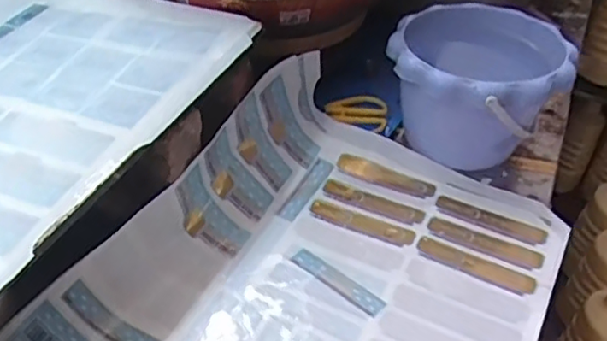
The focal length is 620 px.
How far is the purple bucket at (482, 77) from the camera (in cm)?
59.5
